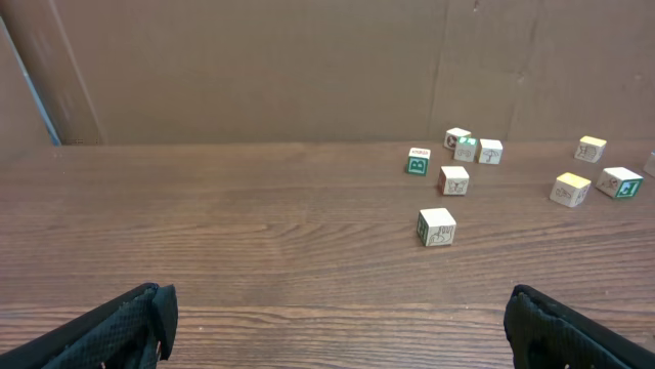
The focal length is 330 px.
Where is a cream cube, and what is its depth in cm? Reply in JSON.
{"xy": [435, 229], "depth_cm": 34.8}
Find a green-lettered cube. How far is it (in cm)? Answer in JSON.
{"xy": [467, 144], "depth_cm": 53.0}
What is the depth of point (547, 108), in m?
0.589
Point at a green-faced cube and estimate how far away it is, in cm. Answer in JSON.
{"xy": [619, 180], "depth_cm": 42.6}
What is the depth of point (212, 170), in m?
0.527
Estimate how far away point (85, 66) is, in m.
0.584
